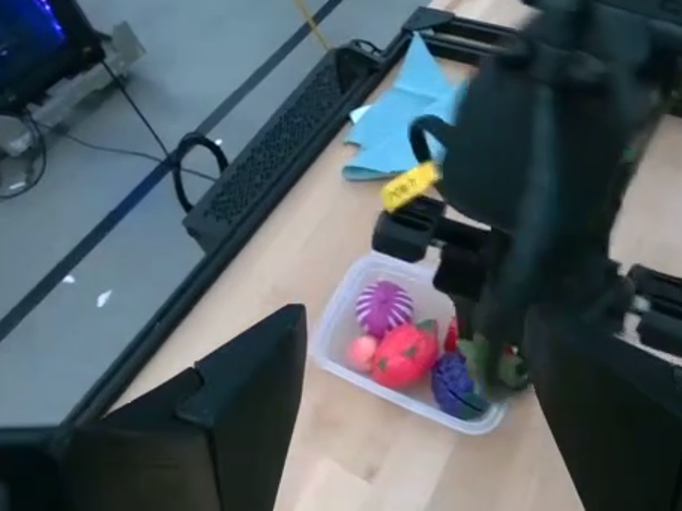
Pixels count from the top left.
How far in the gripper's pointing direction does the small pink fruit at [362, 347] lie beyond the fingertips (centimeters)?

28.7 cm

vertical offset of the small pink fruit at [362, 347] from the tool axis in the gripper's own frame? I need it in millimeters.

down 183 mm

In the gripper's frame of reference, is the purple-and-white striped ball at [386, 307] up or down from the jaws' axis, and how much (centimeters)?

down 15.2 cm

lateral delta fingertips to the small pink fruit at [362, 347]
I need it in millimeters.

left 22 mm

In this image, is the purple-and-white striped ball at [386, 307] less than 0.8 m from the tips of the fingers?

yep

